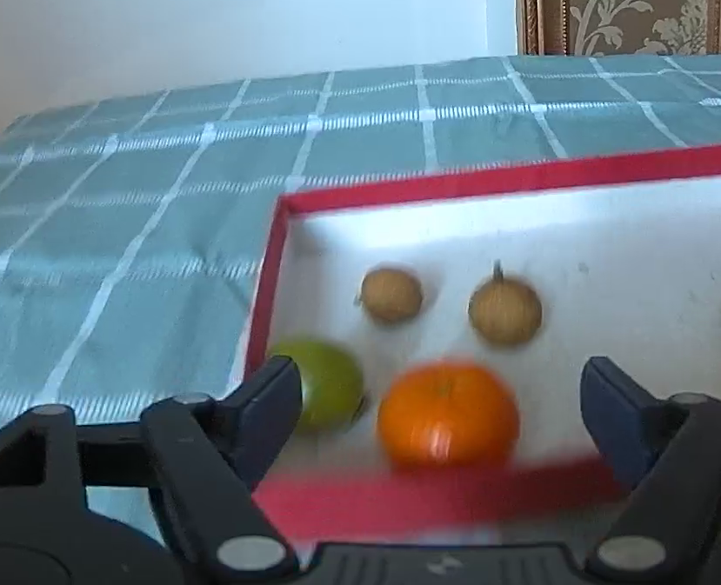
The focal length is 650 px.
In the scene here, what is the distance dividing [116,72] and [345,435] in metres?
0.761

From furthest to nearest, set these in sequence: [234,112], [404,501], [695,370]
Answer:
1. [234,112]
2. [695,370]
3. [404,501]

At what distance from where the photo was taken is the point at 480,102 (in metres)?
0.520

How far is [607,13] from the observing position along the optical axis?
0.833 meters

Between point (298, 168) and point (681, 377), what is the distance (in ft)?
0.981

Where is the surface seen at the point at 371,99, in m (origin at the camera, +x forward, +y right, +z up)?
(0.559, 0.008, 0.171)

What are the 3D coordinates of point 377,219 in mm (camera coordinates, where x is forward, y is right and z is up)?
(330, 8, 37)

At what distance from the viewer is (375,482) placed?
169 millimetres

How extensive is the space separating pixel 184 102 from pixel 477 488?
556mm

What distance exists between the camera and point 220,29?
0.819m

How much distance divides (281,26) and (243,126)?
387mm

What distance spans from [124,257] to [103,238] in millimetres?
38

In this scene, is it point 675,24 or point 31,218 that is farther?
point 675,24

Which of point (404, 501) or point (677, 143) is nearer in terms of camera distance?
point (404, 501)

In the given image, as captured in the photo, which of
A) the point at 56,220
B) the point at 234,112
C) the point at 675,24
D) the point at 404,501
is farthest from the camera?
the point at 675,24

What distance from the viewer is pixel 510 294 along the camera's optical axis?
0.806ft

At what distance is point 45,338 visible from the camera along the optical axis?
299 mm

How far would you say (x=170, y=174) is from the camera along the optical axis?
0.460 meters

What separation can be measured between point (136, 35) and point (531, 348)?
0.756 meters

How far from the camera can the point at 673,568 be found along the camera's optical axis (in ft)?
0.192

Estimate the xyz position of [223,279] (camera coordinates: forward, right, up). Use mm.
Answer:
(329, -71, 6)

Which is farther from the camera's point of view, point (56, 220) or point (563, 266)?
point (56, 220)

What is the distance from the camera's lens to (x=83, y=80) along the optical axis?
810 millimetres
